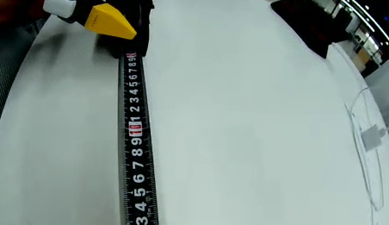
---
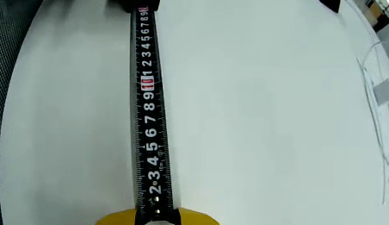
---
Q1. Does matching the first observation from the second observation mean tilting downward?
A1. no

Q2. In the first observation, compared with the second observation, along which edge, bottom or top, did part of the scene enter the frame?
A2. top

